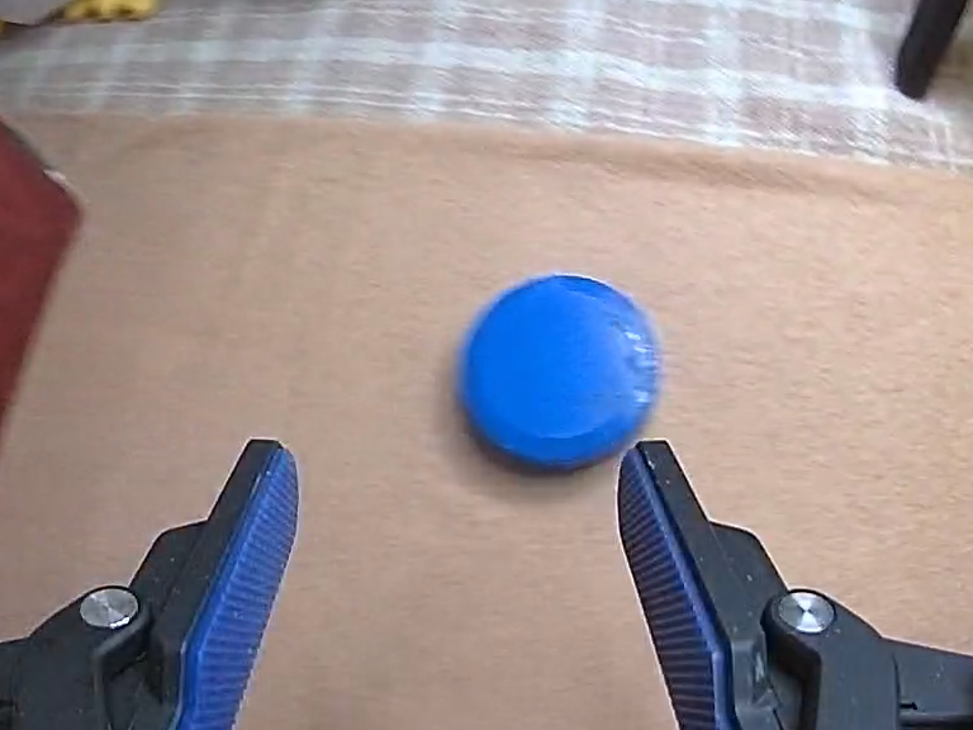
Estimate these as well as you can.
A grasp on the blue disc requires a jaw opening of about 5.0 cm.
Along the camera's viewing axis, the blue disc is 19.0 cm out.
